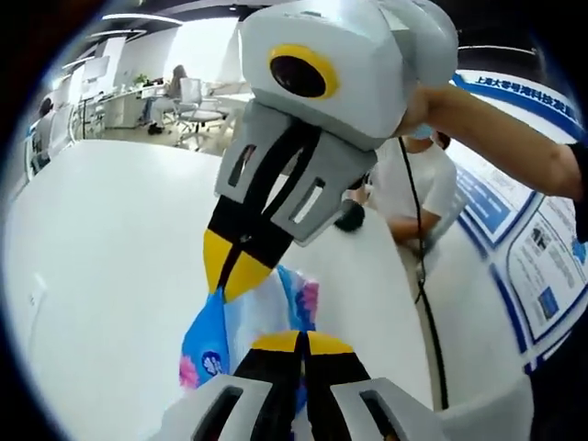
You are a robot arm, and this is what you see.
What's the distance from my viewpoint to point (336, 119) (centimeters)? Approximately 7.1 cm
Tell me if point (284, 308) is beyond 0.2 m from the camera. No
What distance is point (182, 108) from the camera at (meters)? Approximately 1.500 m
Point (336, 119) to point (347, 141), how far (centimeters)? Approximately 1.9 cm
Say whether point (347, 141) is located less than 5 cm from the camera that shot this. No
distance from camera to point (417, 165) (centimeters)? Approximately 64.2 cm
